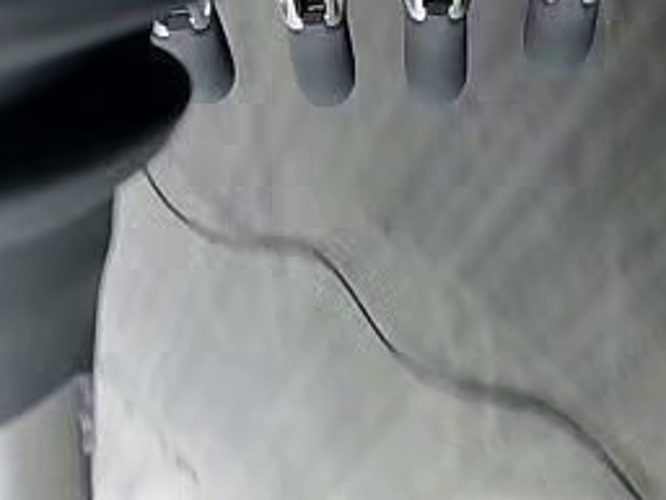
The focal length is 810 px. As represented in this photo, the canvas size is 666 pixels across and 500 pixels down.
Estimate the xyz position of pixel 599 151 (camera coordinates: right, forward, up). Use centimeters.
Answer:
(24.3, 72.1, 8.9)

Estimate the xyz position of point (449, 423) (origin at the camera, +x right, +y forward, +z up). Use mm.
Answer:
(148, 1039, -217)

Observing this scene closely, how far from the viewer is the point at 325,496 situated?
52.32 inches

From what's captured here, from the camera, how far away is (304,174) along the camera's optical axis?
3.367ft

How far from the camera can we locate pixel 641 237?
28.84 inches

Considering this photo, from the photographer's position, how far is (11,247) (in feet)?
0.285

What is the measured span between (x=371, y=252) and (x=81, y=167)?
0.929m

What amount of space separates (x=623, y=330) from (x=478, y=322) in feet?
0.594

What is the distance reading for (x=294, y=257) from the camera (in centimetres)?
112.0

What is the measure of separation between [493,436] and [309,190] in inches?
14.82

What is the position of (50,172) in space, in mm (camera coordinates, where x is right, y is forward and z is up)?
(-25, 74, 7)

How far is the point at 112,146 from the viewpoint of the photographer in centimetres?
8.1

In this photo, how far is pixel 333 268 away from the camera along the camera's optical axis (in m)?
1.067

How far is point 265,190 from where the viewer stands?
3.604 ft

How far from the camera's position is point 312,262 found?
1094mm
